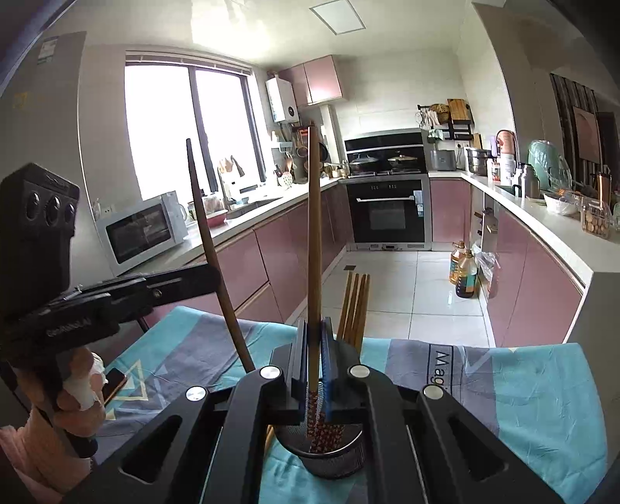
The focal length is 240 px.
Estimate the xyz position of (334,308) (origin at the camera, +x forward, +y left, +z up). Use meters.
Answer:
(1.670, -0.164, -0.286)

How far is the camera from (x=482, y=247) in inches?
52.06

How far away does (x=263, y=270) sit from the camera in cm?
125.8

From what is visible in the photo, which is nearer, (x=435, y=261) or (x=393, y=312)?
(x=393, y=312)

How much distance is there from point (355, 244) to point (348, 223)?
23.8 centimetres

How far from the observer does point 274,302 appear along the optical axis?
1363 millimetres

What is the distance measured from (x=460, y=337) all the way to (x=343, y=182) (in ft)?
5.634

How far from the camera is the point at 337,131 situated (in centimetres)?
243.4

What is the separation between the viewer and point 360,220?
7.621 ft

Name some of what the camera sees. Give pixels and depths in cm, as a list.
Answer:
- lighter wooden chopstick [315,232]: 11.8 cm

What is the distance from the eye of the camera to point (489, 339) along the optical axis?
1.015 m

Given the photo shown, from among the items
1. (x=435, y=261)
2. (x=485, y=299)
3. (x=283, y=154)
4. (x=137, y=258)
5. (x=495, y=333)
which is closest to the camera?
(x=137, y=258)

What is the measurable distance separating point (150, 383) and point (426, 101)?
9.662 ft

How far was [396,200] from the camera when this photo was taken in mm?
2071

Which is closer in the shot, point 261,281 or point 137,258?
point 137,258

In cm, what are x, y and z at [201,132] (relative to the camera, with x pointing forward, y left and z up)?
(150.2, 86.5, 106.7)

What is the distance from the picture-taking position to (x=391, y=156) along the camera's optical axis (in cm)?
213.6

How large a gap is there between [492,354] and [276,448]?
0.323 m
